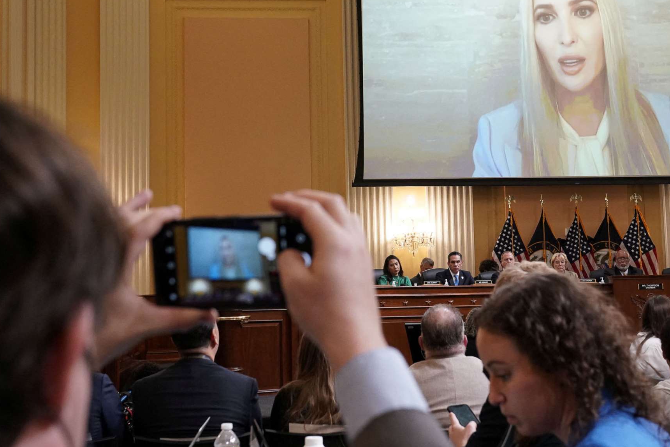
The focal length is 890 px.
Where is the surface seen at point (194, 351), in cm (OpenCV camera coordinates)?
(-61, 56, 392)

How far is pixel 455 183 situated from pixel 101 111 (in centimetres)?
454

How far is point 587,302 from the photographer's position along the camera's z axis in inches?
78.1

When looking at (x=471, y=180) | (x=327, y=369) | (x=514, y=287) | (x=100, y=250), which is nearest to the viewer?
(x=100, y=250)

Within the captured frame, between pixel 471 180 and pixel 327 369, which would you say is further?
pixel 471 180

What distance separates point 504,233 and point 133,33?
17.9 feet

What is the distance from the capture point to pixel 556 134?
36.8ft

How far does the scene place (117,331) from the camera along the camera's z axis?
919mm

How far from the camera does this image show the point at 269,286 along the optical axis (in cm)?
97

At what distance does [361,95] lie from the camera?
1101 cm

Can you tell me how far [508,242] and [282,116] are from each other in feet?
11.2

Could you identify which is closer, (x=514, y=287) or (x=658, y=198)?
(x=514, y=287)

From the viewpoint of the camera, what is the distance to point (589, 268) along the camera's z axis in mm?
11697

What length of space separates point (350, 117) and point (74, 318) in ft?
36.7

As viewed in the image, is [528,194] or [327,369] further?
[528,194]

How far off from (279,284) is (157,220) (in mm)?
149

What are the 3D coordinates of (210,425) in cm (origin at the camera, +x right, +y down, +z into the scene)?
(-53, 86, 385)

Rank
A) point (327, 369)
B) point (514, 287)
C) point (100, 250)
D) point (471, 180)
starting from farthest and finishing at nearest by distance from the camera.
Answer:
1. point (471, 180)
2. point (327, 369)
3. point (514, 287)
4. point (100, 250)

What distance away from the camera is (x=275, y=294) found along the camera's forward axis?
3.17 feet

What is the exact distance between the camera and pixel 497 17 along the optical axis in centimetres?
1128

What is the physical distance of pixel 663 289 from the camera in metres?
9.81

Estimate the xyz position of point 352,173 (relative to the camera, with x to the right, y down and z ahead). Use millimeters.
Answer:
(234, -657, 11550)

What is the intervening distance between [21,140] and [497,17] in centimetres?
1133
